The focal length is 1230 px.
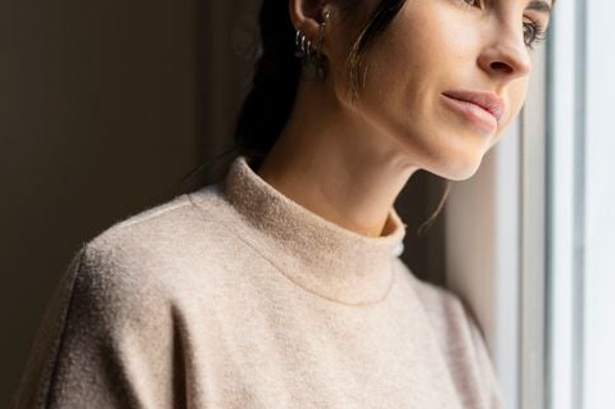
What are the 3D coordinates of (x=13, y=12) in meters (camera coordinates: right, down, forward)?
(-0.31, -0.20, 1.33)

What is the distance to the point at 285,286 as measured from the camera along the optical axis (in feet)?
2.86

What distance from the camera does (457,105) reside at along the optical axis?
2.75 ft

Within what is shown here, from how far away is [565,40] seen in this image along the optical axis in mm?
1070

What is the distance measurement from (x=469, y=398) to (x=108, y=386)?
0.34 metres

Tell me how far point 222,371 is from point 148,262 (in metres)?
0.09

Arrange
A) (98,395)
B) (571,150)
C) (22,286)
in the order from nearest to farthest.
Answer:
(98,395) → (571,150) → (22,286)

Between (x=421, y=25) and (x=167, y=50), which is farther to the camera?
(x=167, y=50)

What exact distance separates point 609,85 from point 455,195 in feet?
0.56

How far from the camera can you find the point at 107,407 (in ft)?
2.54

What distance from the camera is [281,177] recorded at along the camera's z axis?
91 centimetres

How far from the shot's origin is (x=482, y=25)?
85 centimetres

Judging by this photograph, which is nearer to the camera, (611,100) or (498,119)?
(498,119)

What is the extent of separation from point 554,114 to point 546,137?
2 centimetres

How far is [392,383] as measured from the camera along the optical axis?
3.00ft

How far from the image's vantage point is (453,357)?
3.33 ft

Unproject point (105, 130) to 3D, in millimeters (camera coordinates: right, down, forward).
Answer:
(-225, -83, 1392)

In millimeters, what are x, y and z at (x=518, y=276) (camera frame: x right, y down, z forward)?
(183, 63, 1064)

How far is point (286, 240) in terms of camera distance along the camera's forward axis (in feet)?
2.89

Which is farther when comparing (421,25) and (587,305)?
(587,305)

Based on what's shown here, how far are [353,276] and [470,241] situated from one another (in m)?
0.19

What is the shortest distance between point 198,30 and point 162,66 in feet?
0.21

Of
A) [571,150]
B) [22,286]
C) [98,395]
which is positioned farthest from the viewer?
[22,286]
